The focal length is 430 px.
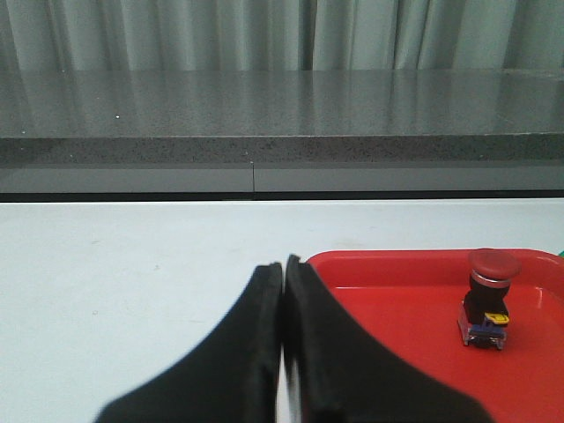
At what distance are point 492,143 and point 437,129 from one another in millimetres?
73

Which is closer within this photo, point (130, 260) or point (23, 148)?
point (130, 260)

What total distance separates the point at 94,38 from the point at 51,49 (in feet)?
0.425

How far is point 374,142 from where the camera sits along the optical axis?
0.595m

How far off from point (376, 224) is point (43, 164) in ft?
1.549

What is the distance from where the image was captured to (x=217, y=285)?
446 mm

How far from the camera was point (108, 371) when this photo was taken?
344 mm

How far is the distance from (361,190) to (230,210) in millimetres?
195

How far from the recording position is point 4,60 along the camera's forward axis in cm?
115.9

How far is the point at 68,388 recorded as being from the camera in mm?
329

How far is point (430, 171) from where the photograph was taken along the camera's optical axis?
0.623 m

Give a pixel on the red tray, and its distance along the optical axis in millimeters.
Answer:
[397,300], 416 millimeters

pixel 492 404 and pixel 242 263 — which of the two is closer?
pixel 492 404

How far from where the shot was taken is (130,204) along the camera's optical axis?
24.60 inches

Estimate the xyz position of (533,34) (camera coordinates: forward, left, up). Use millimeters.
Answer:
(1220, -703, 440)

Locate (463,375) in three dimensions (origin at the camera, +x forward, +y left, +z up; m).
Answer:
(0.332, -0.138, -0.140)

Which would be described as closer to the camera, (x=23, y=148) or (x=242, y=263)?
(x=242, y=263)

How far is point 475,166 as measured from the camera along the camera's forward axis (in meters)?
0.618
